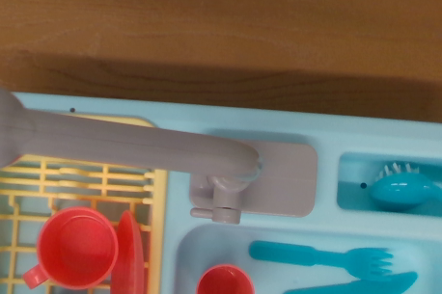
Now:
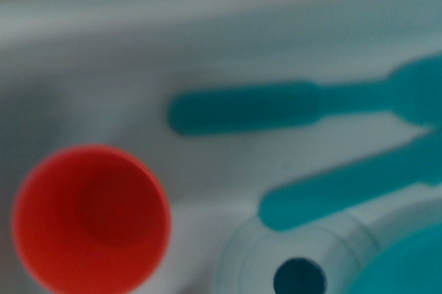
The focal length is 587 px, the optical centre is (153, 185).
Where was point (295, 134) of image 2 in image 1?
[302, 269]
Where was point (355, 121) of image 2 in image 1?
[328, 269]
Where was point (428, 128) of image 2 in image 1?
[358, 278]
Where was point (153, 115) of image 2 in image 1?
[242, 248]
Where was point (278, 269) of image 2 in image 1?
out of view
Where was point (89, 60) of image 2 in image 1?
[226, 226]
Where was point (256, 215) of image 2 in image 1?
out of view
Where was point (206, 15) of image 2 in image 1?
[280, 228]
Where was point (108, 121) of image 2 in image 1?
[222, 247]
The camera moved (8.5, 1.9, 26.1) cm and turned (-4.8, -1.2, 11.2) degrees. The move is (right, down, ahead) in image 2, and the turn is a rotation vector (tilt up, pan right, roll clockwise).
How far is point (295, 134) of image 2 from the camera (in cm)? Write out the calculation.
Same point in image 1: (302, 269)
Lens distortion: small
With the camera's turn undone = (302, 269) rotated by (4.8, 1.2, -11.2) degrees = (323, 188)
Disparity in y = 188 − 134 = 54 px
Pixels from centre = 188 − 185 = 3 px
Depth = (focal length × move down − pixels from centre × move ahead) ÷ disparity = (587 × 1.9 − 3 × 26.1) ÷ 54 = (1115.3 − 78.3) ÷ 54 = 1037 ÷ 54 = 19.2 cm
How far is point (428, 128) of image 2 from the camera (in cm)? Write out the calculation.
Same point in image 1: (358, 278)
Lens distortion: small
With the camera's turn undone = (358, 278) rotated by (4.8, 1.2, -11.2) degrees = (380, 186)
Disparity in y = 186 − 128 = 58 px
Pixels from centre = 186 − 185 = 1 px
Depth = (focal length × move down − pixels from centre × move ahead) ÷ disparity = (587 × 1.9 − 1 × 26.1) ÷ 58 = (1115.3 − 26.1) ÷ 58 = 1089.2 ÷ 58 = 18.8 cm
